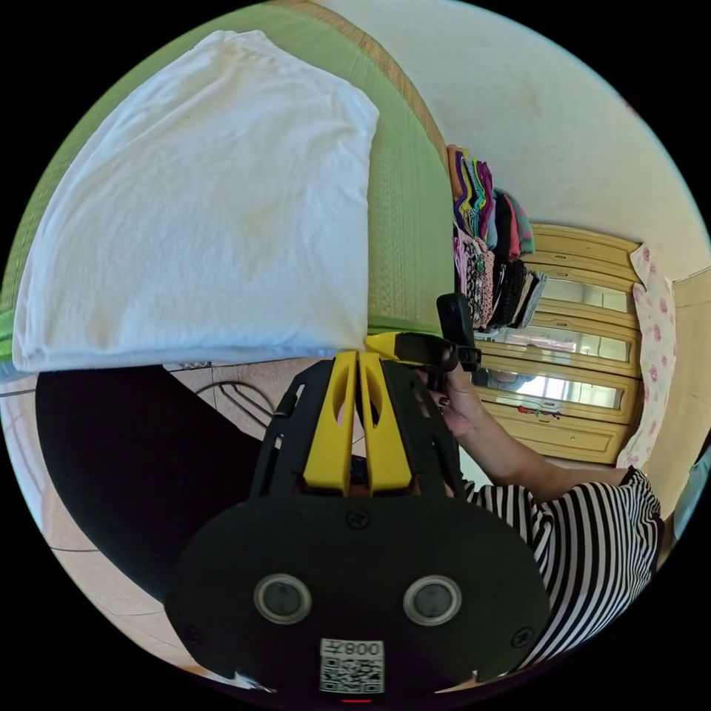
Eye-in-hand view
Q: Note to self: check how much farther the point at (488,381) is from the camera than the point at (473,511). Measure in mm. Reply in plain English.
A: 1841 millimeters.
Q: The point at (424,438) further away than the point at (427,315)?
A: nope
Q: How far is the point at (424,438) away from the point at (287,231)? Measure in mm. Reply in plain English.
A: Close to 229 millimeters.
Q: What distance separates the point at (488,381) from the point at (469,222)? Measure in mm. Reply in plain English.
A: Somewhere around 1539 millimeters.
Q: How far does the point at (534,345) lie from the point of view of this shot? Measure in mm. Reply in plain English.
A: Estimated at 1550 millimeters.
